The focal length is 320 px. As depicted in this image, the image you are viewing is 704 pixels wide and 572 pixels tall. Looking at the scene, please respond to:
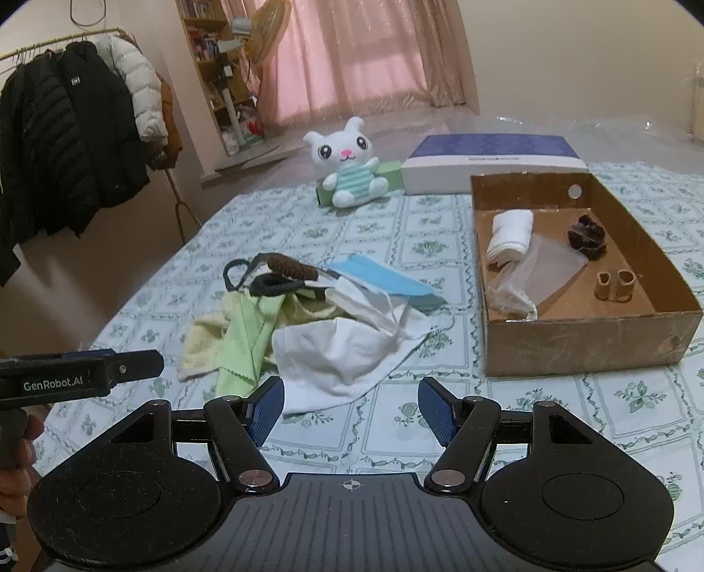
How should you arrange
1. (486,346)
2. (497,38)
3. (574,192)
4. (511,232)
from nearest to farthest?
(486,346), (511,232), (574,192), (497,38)

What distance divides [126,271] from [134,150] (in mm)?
654

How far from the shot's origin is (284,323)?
1.076 ft

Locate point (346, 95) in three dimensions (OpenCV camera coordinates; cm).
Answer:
(-3.0, -135.4, 183.1)

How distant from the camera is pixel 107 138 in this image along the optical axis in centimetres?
72.4

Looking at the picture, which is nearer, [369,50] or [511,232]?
[511,232]

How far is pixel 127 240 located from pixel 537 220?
5.129ft

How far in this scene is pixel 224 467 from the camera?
6.2 cm

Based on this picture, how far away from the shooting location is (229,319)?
0.35 meters

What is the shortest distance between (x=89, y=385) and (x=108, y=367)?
0.066ft

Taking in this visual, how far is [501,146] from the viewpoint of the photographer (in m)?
0.58

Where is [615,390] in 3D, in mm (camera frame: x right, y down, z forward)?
(224, 73, 205)

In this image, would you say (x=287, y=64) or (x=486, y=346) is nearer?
(x=486, y=346)

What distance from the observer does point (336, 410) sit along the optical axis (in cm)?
27.8

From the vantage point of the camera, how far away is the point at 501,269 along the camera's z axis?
0.36m

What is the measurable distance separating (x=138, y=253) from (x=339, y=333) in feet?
4.83

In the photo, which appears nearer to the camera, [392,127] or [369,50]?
[392,127]

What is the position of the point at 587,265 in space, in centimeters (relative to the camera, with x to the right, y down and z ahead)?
(29.4, -4.8, 33.2)

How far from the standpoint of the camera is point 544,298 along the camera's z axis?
11.44 inches

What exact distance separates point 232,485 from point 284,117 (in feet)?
7.91

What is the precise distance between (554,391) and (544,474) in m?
0.22

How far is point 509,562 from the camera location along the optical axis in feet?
0.11

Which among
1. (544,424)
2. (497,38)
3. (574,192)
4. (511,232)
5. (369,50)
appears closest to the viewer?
(544,424)
